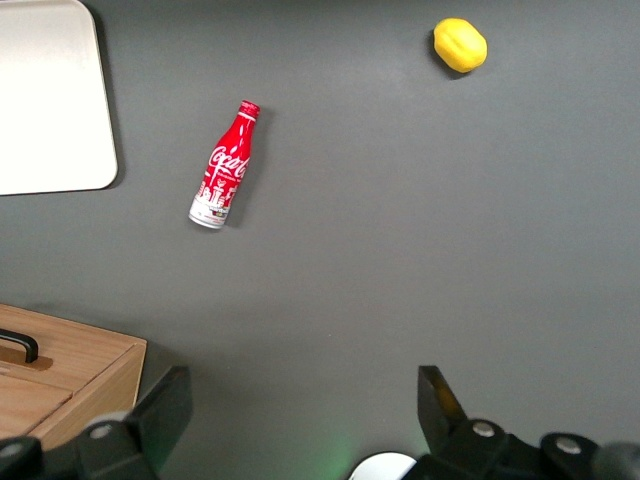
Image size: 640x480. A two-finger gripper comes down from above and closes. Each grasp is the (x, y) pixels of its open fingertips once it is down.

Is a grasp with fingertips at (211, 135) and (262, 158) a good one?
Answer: Yes

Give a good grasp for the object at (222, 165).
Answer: [[207, 155], [251, 175]]

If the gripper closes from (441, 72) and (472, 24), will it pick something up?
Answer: Yes

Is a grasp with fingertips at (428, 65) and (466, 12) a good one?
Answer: Yes

